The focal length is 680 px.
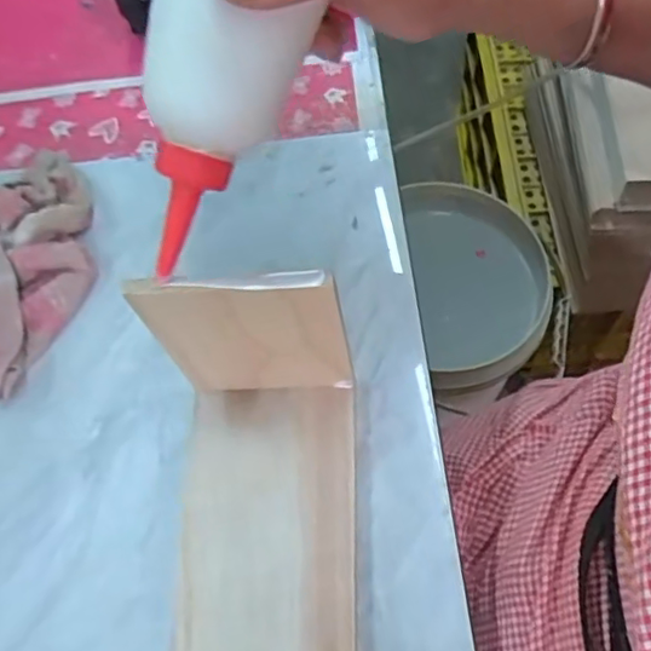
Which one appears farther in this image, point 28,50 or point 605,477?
point 28,50

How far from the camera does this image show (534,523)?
13.64 inches

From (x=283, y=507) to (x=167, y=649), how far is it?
0.083 m

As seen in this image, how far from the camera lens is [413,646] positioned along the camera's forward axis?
32.7 cm

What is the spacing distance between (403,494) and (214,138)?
0.205 m

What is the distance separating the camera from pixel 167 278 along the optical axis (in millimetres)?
292

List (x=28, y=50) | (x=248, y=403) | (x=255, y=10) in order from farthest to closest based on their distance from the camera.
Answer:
(x=28, y=50), (x=248, y=403), (x=255, y=10)

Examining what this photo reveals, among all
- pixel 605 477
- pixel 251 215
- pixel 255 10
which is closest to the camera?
pixel 255 10

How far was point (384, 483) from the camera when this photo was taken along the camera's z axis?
14.27 inches

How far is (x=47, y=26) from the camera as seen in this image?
0.577 meters

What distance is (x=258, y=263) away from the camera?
42.5 centimetres

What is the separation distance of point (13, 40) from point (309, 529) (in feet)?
1.507

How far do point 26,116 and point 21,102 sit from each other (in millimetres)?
16

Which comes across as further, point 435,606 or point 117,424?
point 117,424

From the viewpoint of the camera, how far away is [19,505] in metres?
0.383

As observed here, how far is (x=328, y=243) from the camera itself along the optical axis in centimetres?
43.3

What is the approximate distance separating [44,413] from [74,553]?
0.261 ft

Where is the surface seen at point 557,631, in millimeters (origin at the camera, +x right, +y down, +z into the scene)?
(111, 146, 313)

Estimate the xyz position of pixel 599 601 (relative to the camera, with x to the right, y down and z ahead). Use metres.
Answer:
(0.126, 0.127, 0.298)

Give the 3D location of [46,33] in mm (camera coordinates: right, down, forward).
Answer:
(-217, -233, 572)

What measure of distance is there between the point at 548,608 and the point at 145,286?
239mm

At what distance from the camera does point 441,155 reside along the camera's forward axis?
54.20 inches
